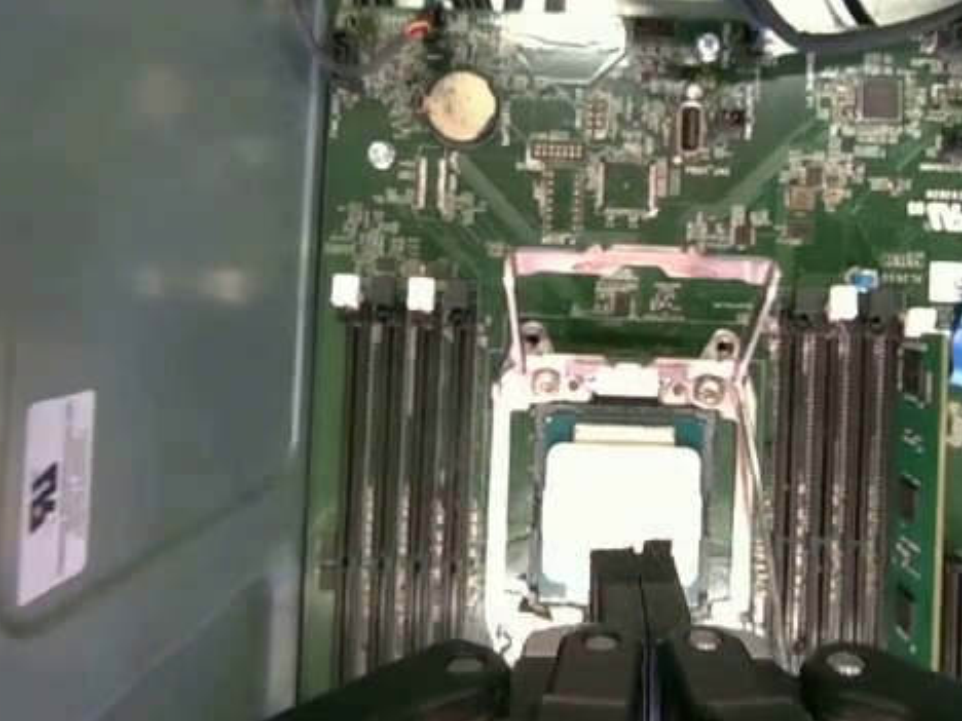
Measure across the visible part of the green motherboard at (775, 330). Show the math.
Physical span ≈ 16.7 cm
Edge pixels: (775, 56), (775, 631)
Apparent span = 631 - 56 = 575 px
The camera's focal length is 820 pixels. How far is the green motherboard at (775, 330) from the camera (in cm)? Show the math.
Depth = focal length · physical span / apparent span = 820 · 16.7 / 575 = 23.8 cm
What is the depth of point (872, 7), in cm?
25.4
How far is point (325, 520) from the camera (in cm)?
23.4
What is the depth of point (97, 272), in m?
0.134
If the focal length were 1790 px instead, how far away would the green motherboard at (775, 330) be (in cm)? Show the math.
Depth = focal length · physical span / apparent span = 1790 · 16.7 / 575 = 52.0 cm
